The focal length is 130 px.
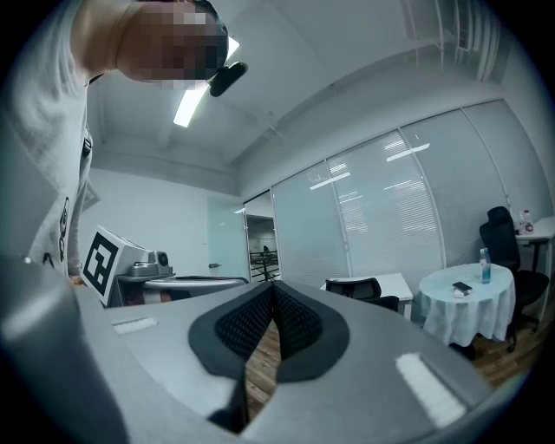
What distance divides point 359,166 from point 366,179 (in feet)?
0.773

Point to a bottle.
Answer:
(486, 265)

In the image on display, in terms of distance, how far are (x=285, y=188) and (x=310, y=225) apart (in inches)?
34.54

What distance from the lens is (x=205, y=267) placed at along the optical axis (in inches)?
91.77

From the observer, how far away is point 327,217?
1893 mm

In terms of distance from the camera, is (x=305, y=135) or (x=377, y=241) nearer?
(x=377, y=241)

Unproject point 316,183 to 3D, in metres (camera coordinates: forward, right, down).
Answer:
(2.045, 0.639, -0.601)

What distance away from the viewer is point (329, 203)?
1.883m

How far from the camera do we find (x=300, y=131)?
7.459ft

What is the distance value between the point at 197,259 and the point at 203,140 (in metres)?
2.521

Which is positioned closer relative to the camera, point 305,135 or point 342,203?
point 342,203

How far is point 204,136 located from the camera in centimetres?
230.2

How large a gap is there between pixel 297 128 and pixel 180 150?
2543 mm

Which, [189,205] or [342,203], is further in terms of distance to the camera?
[189,205]

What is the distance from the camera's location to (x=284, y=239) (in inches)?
94.66

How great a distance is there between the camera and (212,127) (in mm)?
2166

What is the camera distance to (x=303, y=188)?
219.9cm

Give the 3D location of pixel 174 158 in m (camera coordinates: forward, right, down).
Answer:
(2.208, -2.178, -1.316)
